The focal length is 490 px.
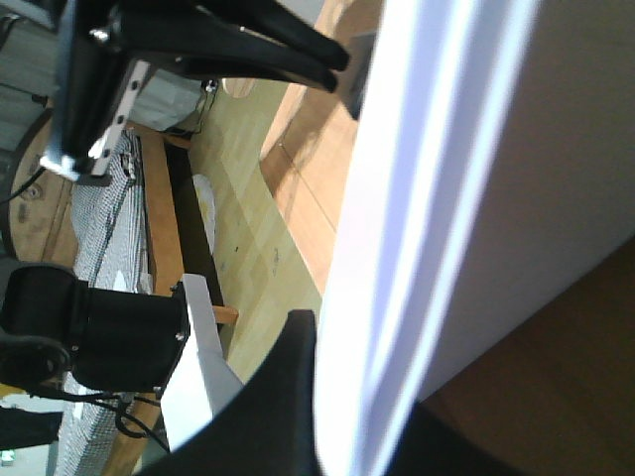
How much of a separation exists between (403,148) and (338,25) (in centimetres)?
35.3

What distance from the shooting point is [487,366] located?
20.2 cm

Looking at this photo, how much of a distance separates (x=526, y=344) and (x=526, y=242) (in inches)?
2.21

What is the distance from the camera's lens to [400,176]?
68 millimetres

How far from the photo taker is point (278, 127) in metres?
0.445

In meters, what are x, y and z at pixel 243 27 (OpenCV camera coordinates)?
(-0.024, -0.063, 0.162)

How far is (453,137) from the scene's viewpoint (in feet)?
0.206

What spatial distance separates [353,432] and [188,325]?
413 millimetres

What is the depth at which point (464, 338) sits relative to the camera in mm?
197

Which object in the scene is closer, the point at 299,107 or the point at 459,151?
the point at 459,151

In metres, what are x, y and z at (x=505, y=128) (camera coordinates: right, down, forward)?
(0.046, -0.022, 0.119)

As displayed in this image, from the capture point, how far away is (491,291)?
0.169 m

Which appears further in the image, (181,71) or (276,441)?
(181,71)

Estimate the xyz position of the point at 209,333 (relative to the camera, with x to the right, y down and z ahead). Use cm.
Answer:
(-9.7, 10.4, 45.0)

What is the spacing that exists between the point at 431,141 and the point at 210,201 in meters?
2.306

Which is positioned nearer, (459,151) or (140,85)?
(459,151)

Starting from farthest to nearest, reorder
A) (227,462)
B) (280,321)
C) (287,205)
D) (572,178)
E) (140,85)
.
(280,321) → (287,205) → (140,85) → (572,178) → (227,462)

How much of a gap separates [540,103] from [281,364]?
0.288ft

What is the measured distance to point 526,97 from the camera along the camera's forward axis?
11.8cm

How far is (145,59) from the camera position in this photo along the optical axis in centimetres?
17.8

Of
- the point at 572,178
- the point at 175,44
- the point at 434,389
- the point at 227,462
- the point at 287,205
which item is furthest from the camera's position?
the point at 287,205

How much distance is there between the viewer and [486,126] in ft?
0.208
